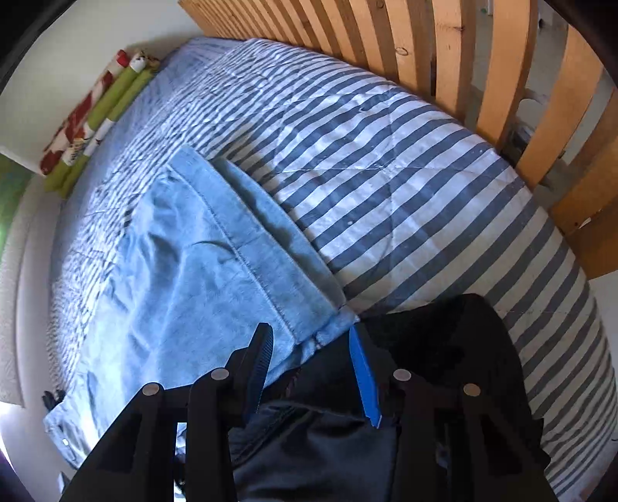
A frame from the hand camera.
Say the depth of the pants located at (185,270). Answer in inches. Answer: Approximately 8.2 in
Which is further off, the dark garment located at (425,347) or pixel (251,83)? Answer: Pixel (251,83)
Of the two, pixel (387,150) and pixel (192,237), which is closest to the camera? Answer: Pixel (387,150)
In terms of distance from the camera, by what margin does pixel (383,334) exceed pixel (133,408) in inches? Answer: Approximately 3.6 in
